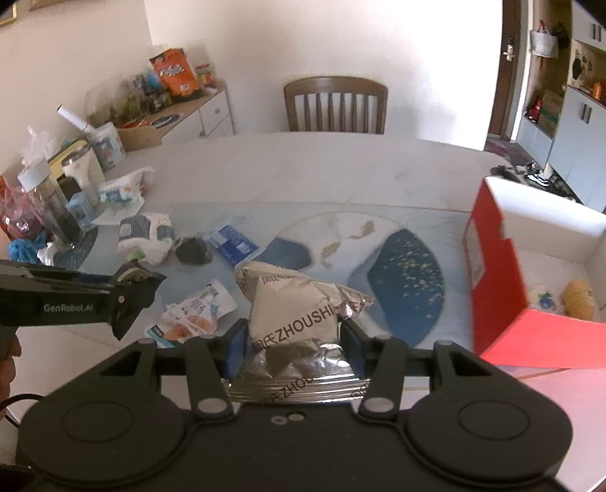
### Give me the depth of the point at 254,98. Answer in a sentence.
Judging by eye, the point at 254,98 is 117.8 centimetres from the camera.

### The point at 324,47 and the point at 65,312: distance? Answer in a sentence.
The straight-line distance between the point at 324,47 and the point at 65,312 is 128.3 centimetres.

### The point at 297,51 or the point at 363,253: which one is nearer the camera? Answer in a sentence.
Of the point at 297,51 and the point at 363,253, the shallower in depth is the point at 363,253.

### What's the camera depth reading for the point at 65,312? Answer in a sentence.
In camera coordinates, the point at 65,312 has a depth of 10.6 centimetres.

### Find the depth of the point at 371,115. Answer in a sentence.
In camera coordinates, the point at 371,115 has a depth of 111.5 centimetres.

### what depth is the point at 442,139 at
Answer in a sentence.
The distance between the lens and the point at 442,139 is 116.8 centimetres.

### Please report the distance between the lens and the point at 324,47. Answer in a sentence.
The camera depth at the point at 324,47 is 95.6 centimetres.

